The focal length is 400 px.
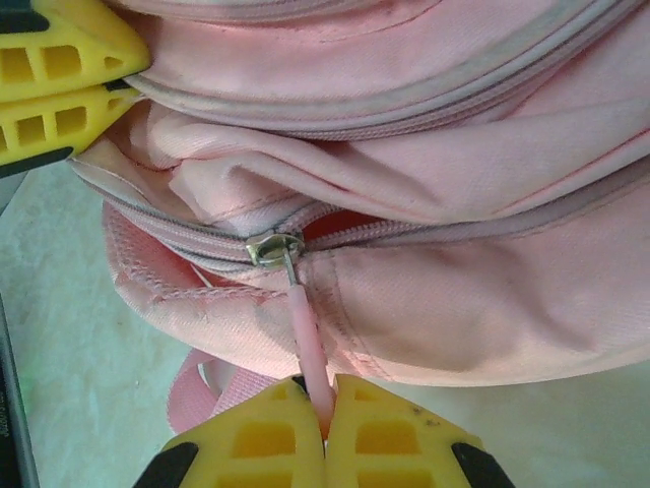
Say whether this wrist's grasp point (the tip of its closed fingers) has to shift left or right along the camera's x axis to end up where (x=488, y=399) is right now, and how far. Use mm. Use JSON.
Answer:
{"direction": "right", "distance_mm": 45}

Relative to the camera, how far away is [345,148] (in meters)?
0.092

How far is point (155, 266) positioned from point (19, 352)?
0.265 metres

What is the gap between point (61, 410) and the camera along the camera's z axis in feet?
0.779

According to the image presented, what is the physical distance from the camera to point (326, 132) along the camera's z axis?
92 mm

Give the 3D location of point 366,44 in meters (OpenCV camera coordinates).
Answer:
(0.009, -0.043, 0.085)

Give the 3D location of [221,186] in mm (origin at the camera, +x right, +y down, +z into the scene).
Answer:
(-26, -15, 100)

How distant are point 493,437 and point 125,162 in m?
0.133

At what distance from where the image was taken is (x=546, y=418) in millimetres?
103

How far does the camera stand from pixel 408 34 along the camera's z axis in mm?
80

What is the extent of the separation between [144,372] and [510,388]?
0.570ft

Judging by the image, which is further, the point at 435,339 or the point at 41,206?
the point at 41,206

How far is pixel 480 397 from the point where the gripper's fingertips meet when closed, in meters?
0.049

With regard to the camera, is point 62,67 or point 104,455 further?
point 104,455

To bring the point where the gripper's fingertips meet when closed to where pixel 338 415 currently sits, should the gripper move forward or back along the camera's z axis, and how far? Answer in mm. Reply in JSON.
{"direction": "back", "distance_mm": 21}

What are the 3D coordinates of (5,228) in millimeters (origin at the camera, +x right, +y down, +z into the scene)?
(-345, -22, 426)

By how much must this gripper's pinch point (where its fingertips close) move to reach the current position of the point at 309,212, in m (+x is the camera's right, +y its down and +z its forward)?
(-0.004, -0.044, 0.001)

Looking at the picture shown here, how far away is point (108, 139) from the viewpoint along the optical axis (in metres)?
0.125

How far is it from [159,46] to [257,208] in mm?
53

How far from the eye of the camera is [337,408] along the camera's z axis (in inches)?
2.95

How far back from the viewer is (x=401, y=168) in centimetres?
8.5

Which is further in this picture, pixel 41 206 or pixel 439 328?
pixel 41 206

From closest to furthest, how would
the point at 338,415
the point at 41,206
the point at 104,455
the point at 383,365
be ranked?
the point at 338,415 → the point at 383,365 → the point at 104,455 → the point at 41,206

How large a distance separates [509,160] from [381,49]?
0.114ft

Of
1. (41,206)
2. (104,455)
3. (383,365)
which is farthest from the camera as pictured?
(41,206)

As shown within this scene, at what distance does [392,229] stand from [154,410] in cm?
16.0

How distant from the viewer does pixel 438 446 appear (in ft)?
0.203
